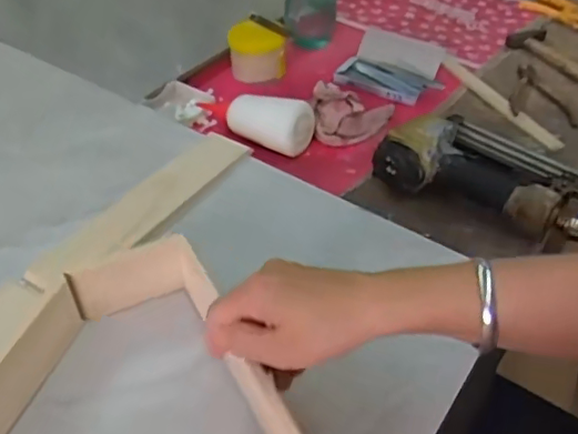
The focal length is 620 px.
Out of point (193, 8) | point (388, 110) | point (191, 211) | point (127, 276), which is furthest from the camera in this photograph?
point (193, 8)

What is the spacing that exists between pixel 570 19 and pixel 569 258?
79.3 cm

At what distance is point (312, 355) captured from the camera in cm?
40.1

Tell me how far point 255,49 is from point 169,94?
5.21 inches

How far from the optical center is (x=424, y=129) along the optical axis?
2.220 ft

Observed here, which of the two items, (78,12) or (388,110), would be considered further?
(78,12)

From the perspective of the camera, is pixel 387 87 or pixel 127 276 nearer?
pixel 127 276

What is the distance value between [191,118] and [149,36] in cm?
30.1

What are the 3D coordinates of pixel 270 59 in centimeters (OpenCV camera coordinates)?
(-2.5, -21.3, 83.8)

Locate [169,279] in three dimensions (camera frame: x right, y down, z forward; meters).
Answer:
(-0.105, 0.054, 0.550)

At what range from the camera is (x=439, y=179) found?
661mm

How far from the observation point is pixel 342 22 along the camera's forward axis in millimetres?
1031

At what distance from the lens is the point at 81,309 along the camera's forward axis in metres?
0.523

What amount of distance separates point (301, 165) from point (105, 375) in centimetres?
34.1

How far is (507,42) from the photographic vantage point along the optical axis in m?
0.941

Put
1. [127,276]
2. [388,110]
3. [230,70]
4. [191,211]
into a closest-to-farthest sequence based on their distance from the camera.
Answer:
[127,276]
[191,211]
[388,110]
[230,70]

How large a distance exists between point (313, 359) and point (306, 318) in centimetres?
3.0

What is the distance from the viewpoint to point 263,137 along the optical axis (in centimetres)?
74.5

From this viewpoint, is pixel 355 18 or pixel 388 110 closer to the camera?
pixel 388 110

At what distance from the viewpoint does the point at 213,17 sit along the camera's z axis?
1.025 metres

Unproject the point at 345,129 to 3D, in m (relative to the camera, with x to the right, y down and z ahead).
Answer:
(0.070, -0.108, 0.761)

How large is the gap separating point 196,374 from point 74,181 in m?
0.287

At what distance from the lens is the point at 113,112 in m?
0.754
